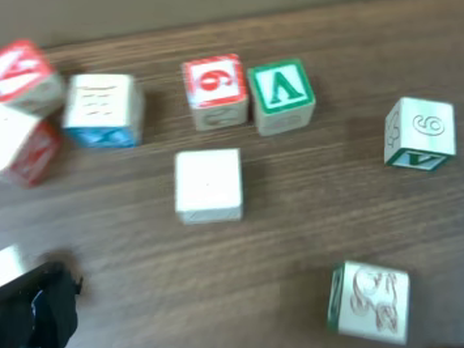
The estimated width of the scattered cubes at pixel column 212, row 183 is 1.3 in.
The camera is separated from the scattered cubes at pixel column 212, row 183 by 8.3 in.
